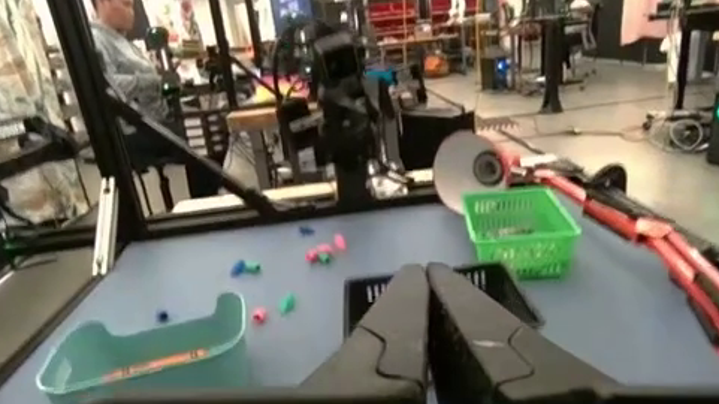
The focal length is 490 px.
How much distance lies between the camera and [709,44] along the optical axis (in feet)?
12.899

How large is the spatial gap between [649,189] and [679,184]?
0.200m

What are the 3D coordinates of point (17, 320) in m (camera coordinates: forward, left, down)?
(0.569, 0.396, 0.138)

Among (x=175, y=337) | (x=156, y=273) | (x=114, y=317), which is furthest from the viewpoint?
(x=156, y=273)

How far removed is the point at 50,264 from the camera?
28.87 inches

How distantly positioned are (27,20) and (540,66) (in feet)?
12.701

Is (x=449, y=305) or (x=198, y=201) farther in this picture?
(x=198, y=201)

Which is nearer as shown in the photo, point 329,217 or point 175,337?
point 175,337

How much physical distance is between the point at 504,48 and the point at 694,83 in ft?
5.275

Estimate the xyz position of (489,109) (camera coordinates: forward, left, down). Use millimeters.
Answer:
(4411, -1184, -833)

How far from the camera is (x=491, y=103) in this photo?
4480mm

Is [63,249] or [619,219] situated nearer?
[619,219]

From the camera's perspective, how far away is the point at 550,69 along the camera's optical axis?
4.275 meters

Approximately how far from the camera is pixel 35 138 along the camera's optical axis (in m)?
0.910

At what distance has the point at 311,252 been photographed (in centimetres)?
64.9

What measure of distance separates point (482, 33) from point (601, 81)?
1.530 meters

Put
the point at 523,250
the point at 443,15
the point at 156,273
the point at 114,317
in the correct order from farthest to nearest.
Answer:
1. the point at 443,15
2. the point at 156,273
3. the point at 114,317
4. the point at 523,250

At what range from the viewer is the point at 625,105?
4.281 m

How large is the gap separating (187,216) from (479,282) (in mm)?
534

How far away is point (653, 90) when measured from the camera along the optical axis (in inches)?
176.96

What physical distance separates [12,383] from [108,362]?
11.2 cm

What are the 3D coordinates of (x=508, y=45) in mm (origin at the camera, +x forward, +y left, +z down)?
(4421, -1364, -1421)

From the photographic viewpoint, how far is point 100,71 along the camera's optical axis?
0.707 m
